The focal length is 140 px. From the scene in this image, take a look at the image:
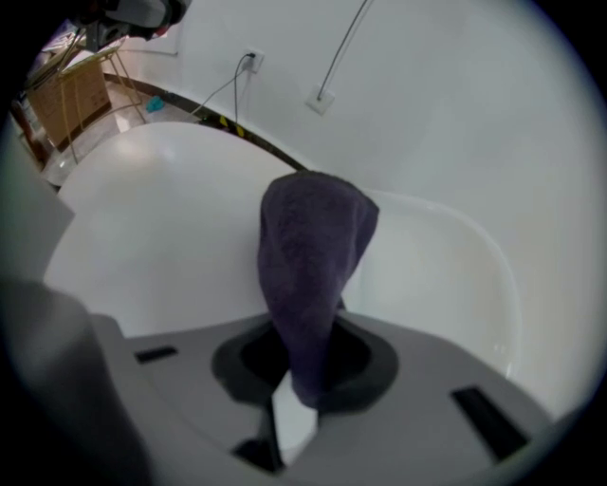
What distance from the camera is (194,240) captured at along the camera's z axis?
0.105m

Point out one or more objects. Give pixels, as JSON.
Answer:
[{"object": "lid", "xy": [162, 227]}, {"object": "cloth", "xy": [308, 274]}]

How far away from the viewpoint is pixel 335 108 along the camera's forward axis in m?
0.433

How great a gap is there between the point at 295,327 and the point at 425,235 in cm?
19.6

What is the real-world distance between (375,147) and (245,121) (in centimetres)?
62.7

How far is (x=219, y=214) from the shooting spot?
12.3 centimetres

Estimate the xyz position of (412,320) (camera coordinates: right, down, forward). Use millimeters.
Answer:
(124, 94, 132)

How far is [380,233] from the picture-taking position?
0.654ft

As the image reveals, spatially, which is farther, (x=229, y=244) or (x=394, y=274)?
(x=394, y=274)

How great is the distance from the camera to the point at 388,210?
19.6cm

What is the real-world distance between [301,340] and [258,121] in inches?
32.22

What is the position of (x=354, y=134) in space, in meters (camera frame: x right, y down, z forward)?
(0.198, -0.437, 0.495)

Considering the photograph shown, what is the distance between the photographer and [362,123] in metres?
0.448

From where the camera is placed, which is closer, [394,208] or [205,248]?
[205,248]

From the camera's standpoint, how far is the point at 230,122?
560mm

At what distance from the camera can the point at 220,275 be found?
4.14 inches

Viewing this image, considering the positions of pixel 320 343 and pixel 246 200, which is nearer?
pixel 320 343

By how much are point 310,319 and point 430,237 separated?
0.188 meters
